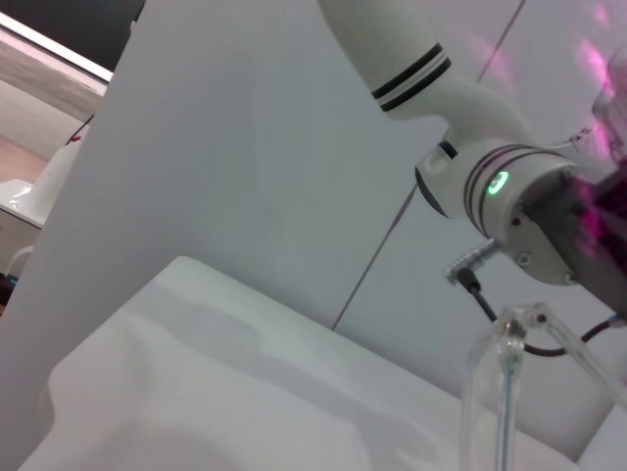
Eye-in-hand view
Of point [158, 250] and point [49, 71], the one in front from the camera's view is point [158, 250].
A string stretched from point [438, 373] to point [596, 346] would measure 8.0 inches.
The distance between the lens and point [110, 269] is 29.5 inches.
The range from the camera to point [596, 346] is 30.4 inches.
